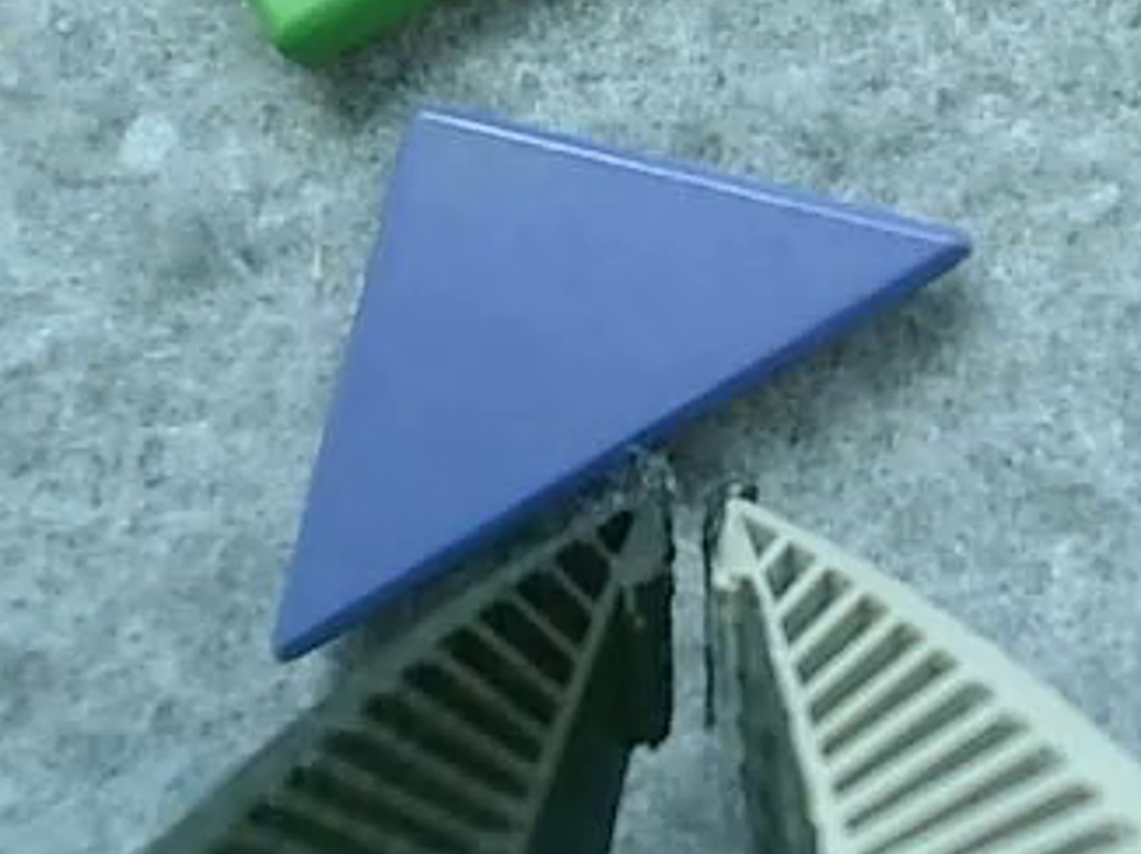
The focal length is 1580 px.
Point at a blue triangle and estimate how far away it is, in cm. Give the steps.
Position in the image: (568, 295)
Endpoints: (423, 112), (623, 449)
Span in the image = √((623 - 423)² + (449 - 112)²) = 392 px
True span ≈ 3.2 cm
Distance = focal length · true span / span in the image = 1580 · 3.2 / 392 = 12.9 cm
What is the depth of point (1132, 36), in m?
0.14
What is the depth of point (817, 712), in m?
0.10
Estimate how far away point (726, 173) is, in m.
0.14
